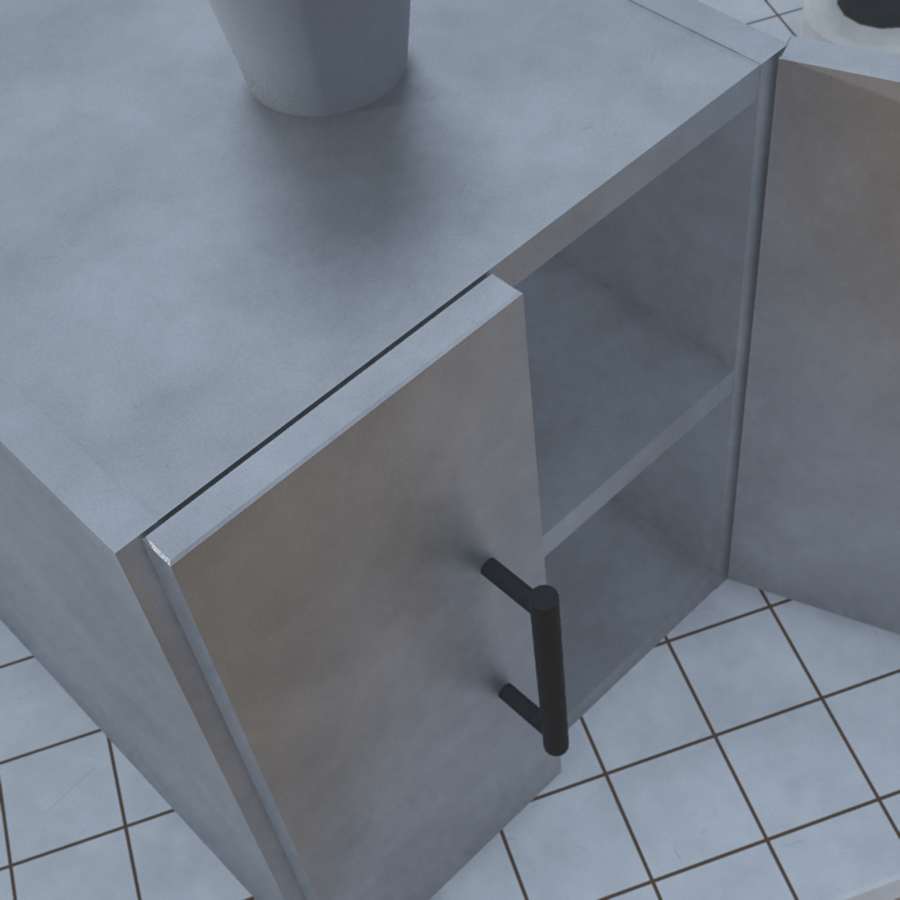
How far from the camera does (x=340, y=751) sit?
54.1 centimetres

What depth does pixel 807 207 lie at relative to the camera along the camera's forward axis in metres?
0.566

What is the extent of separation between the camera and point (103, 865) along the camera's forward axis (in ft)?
2.363

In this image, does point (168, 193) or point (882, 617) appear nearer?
point (168, 193)

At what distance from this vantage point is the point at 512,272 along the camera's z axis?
47.6 centimetres

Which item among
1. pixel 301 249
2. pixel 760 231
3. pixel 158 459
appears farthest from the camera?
pixel 760 231

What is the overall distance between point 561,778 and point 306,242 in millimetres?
354

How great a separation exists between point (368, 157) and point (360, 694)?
0.193 metres

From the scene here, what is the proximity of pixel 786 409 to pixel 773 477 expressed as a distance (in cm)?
5.2

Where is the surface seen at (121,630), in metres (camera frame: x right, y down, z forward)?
(-0.111, 0.061, 0.489)

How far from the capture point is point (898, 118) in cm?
51.7

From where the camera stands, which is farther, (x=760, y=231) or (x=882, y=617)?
(x=882, y=617)

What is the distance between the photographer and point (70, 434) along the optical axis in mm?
439

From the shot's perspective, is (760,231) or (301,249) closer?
(301,249)

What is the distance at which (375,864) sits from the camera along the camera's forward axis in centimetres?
62.2

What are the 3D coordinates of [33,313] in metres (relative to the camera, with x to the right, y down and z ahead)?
(-0.137, -0.045, 0.474)

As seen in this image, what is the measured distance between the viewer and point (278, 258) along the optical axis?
47.9 centimetres

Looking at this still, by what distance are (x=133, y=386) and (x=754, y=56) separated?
0.252 m

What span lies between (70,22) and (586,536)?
1.264ft

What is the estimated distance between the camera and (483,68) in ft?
1.744

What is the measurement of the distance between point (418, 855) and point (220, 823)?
9.3cm

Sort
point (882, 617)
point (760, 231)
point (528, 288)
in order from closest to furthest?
point (760, 231), point (528, 288), point (882, 617)

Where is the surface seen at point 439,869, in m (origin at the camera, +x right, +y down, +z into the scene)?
(-0.005, 0.198, 0.678)
